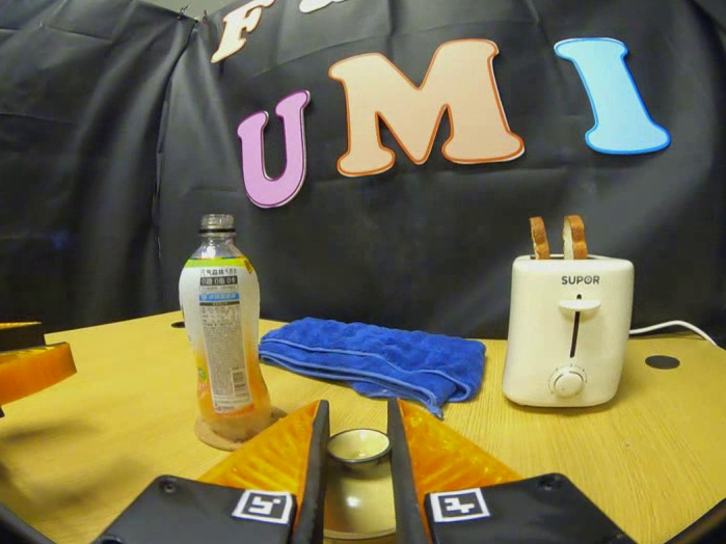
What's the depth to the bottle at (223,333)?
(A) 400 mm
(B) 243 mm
(B) 243 mm
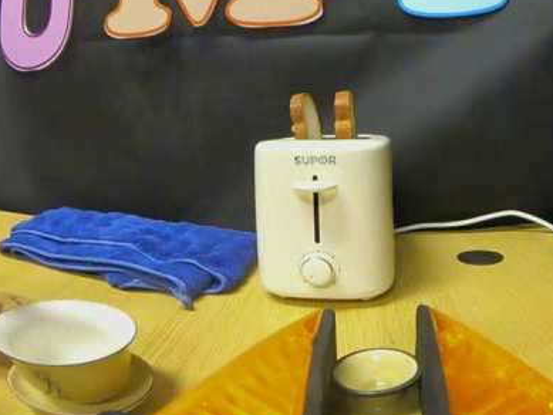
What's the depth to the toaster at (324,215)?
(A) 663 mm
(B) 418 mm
(B) 418 mm
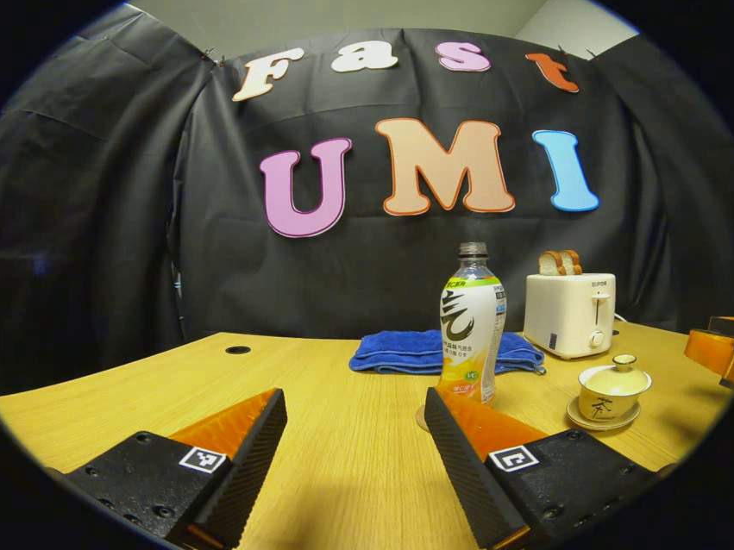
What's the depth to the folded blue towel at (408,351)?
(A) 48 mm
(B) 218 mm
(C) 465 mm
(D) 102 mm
(C) 465 mm
